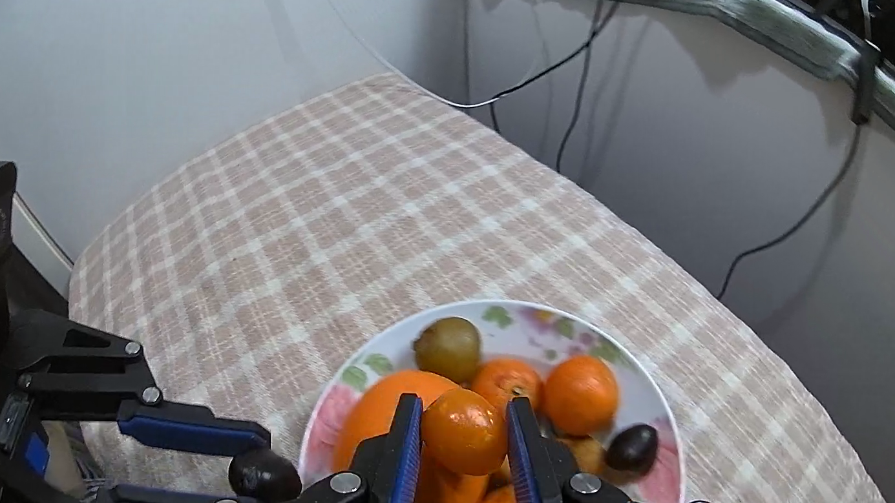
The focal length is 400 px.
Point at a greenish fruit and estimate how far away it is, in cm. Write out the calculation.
Location: (448, 342)
Edges: (419, 335), (481, 359)
Apparent span = sqrt((481 - 419)^2 + (359 - 335)^2) = 66 px
True span ≈ 3.1 cm
Distance from the camera = focal length * true span / apparent span = 400 * 3.1 / 66 = 18.8 cm
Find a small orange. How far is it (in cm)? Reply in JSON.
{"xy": [464, 429], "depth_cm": 10.9}
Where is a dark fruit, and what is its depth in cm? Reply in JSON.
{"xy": [632, 447], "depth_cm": 15.6}
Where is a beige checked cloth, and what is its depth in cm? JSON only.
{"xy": [340, 208], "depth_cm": 30.3}
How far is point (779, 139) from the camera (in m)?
0.243
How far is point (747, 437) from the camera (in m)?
0.189
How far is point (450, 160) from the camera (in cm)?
32.8
